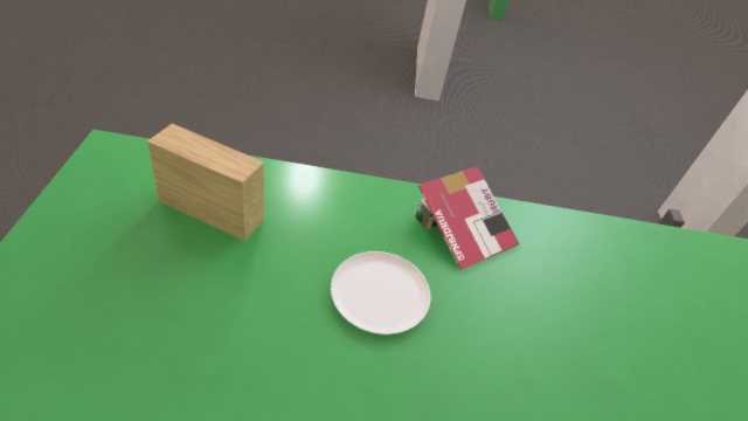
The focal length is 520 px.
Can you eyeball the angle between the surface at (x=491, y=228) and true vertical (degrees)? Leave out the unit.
67
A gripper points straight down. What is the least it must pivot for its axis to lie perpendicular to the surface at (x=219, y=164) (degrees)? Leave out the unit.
1
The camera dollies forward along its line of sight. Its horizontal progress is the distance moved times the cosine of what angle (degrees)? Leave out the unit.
44
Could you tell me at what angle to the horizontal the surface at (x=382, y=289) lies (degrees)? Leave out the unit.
0
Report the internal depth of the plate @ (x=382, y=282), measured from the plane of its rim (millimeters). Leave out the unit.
7
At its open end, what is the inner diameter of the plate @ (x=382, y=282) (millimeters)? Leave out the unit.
137
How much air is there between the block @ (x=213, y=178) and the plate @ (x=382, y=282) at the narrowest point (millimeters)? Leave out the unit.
143
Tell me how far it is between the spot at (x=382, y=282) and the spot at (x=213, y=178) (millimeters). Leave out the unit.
274
